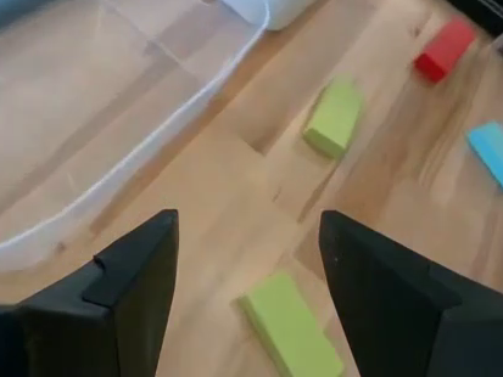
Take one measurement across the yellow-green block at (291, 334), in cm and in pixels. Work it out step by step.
True span ≈ 3.1 cm
Edges: (267, 350), (316, 319)
Span in the image = √((316 - 267)² + (350 - 319)²) = 58 px
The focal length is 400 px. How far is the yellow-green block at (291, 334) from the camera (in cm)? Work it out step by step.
Distance = focal length · true span / span in the image = 400 · 3.1 / 58 = 21.4 cm
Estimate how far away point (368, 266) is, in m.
0.081
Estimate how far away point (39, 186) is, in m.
0.211
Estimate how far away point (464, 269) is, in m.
0.276
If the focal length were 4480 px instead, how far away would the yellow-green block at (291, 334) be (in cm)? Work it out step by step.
Distance = focal length · true span / span in the image = 4480 · 3.1 / 58 = 239.4 cm
